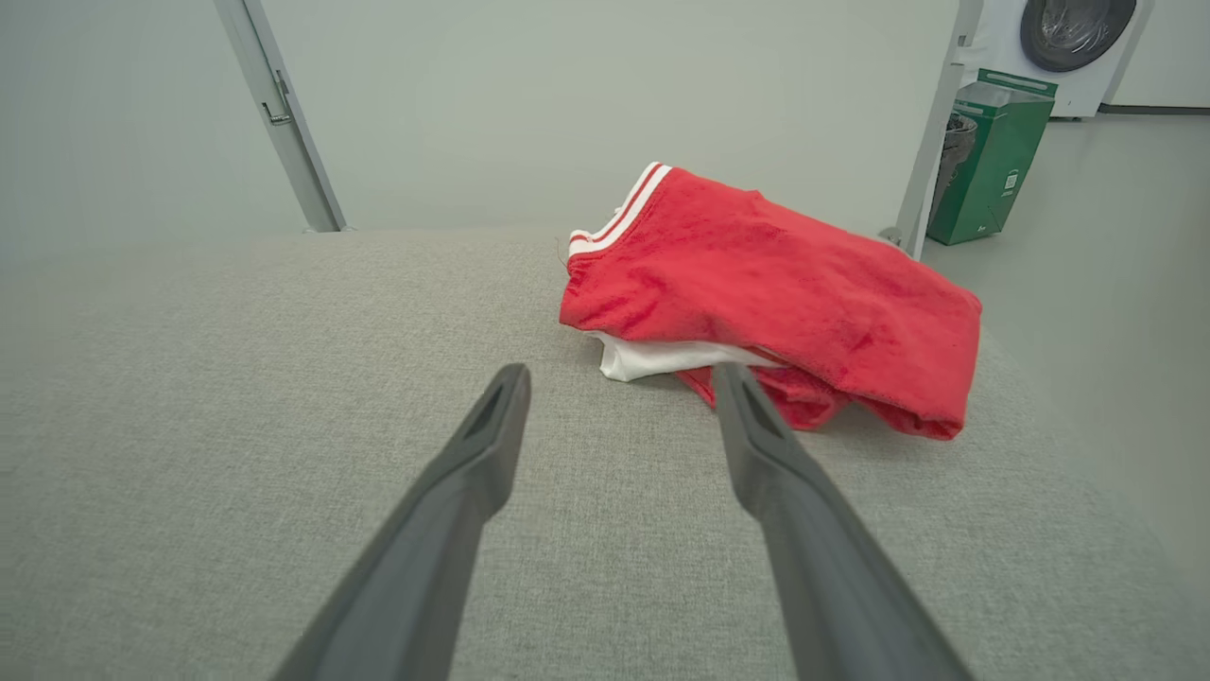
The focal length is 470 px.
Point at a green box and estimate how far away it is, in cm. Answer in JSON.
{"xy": [988, 156], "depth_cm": 120.5}
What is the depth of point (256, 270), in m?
0.398
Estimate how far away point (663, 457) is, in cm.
21.6
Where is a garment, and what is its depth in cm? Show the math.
Pixel: (784, 293)
Opposite edges: (568, 252), (975, 363)
Apparent size = √((975 - 568)² + (363 - 252)²) = 422 px
Physical size ≈ 20.3 cm
Depth = focal length · physical size / apparent size = 470 · 20.3 / 422 = 22.6 cm
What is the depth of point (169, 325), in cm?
33.6
